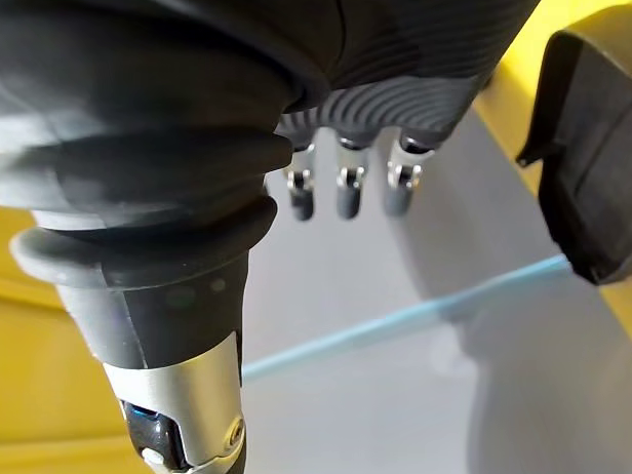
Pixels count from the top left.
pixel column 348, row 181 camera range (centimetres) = 18.4
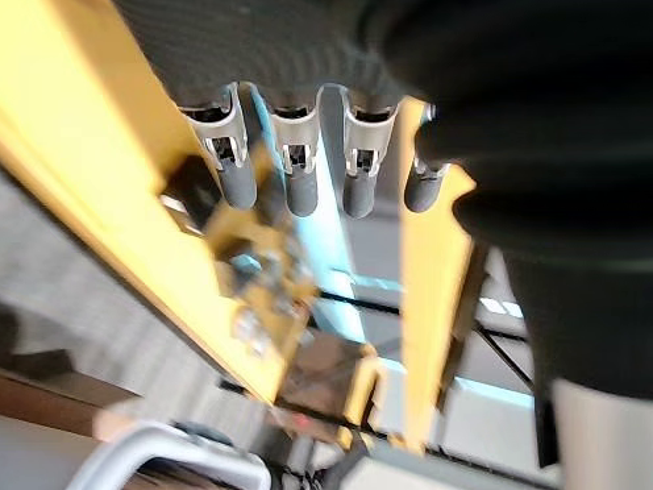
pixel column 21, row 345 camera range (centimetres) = 66.2
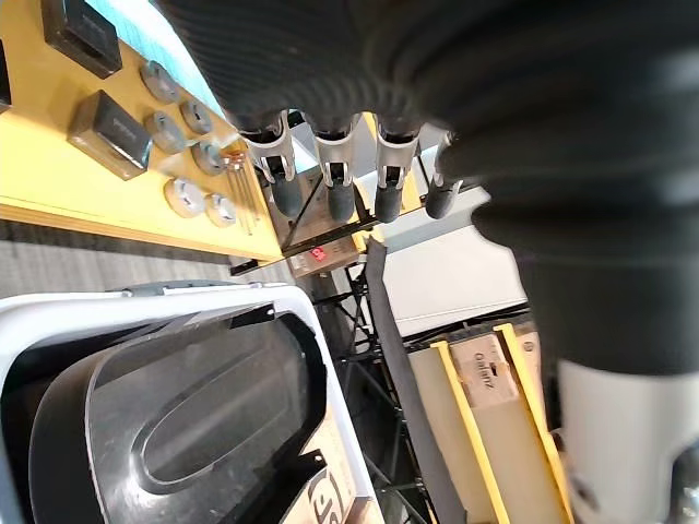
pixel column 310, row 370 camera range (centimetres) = 36.7
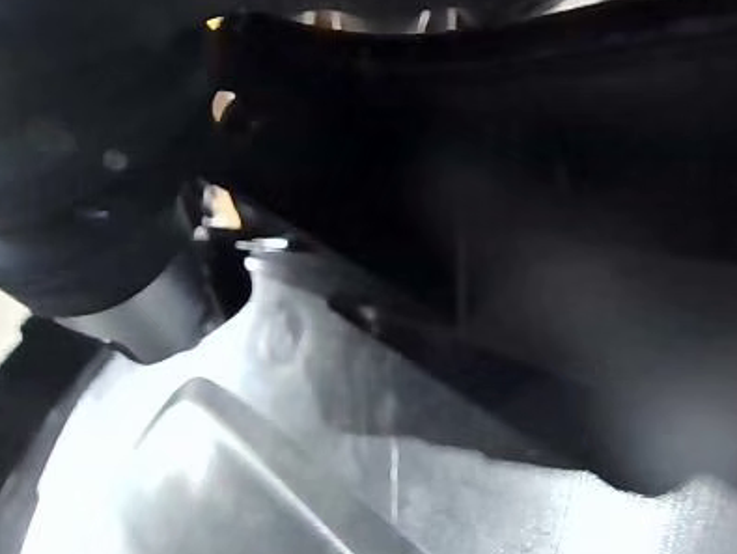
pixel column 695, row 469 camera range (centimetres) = 10.7
